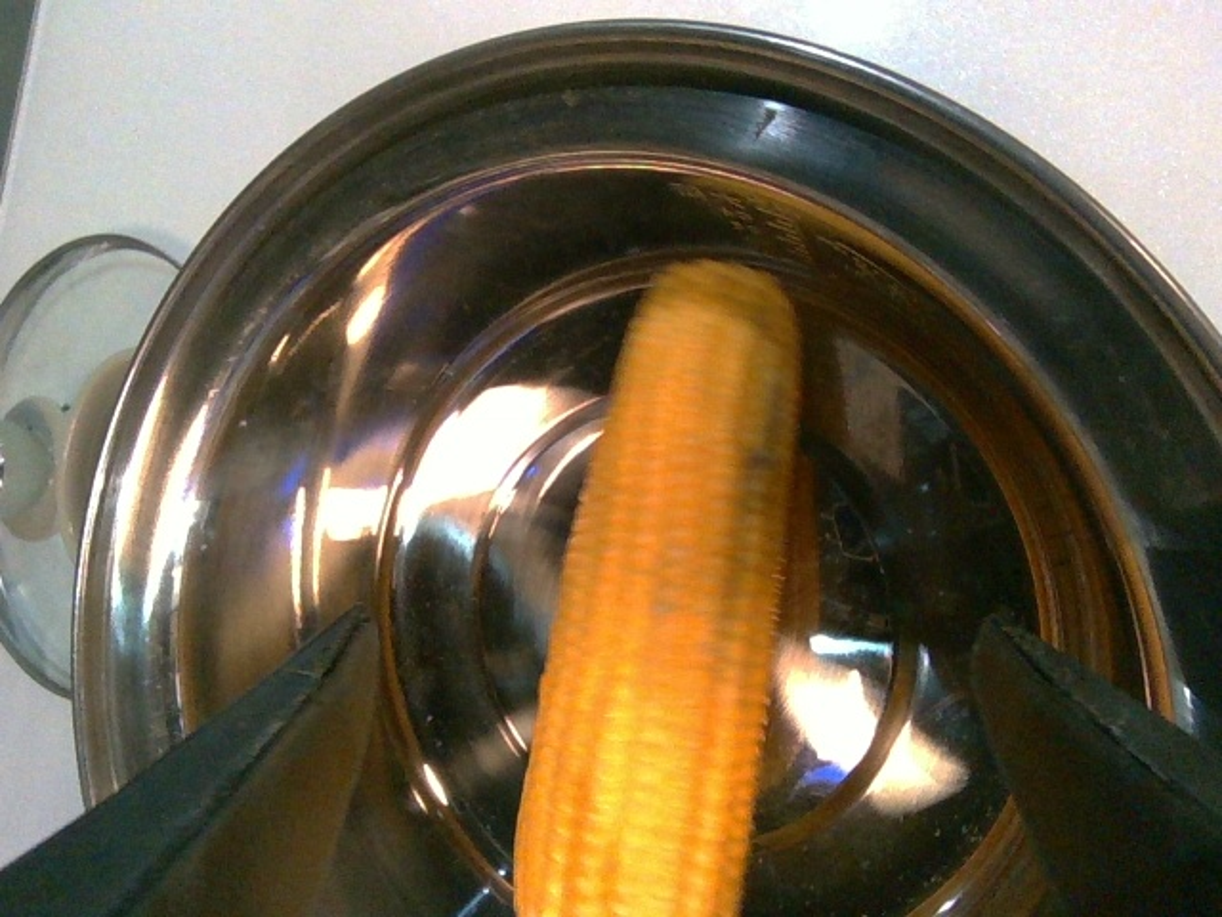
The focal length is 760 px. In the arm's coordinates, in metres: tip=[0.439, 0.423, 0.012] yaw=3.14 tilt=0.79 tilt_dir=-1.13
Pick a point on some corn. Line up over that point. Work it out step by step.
Corn: at (634, 820)
Spot straight below the gripper: (771, 625)
Error right in the image ≈ -0.026 m
Error up in the image ≈ -0.039 m
Image right, in the arm's axes = (cos(yaw), sin(yaw)) = (cos(3.14), sin(3.14)) = (-1.000, 0.002)
Image up, in the arm's axes = (-sin(yaw), cos(yaw)) = (-0.002, -1.000)
Move = error right * image right + error up * image up = -0.026 * (-1.000, 0.002) + (-0.039) * (-0.002, -1.000) = (0.026, 0.039) m
Goal = tip + move = (0.439, 0.423) + (0.026, 0.039) = (0.465, 0.462) m
Length of the move = sqrt(0.026^2 + 0.039^2) = 0.047 m
Lined up to begin with (within 0.02 m)? 0.047 >= 0.02, so no
